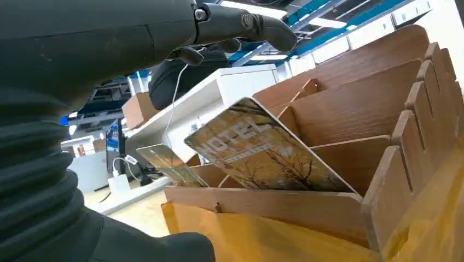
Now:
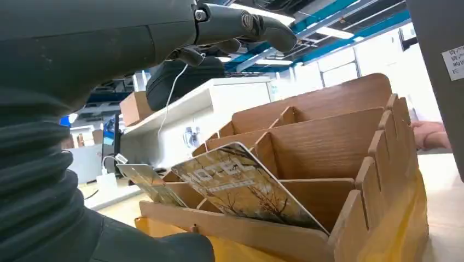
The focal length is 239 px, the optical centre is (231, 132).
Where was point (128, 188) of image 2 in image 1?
[140, 189]
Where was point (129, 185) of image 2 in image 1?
[142, 186]
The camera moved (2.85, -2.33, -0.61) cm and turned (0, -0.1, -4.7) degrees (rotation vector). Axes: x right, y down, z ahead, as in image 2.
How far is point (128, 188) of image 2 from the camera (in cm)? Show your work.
In image 1: (140, 189)
Lens distortion: small
Corrected for the turn = (140, 189) rotated by (0, 0.1, 4.7) degrees = (136, 181)
Shift in x = 136 − 128 = 8 px, too small to triangulate
Depth by eye ≈ 67.0 cm
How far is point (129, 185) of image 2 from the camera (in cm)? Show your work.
In image 1: (142, 186)
Lens distortion: small
Corrected for the turn = (142, 186) rotated by (0, 0.1, 4.7) degrees = (138, 179)
Shift in x = 138 − 129 = 9 px, too small to triangulate
Depth by eye ≈ 69.1 cm
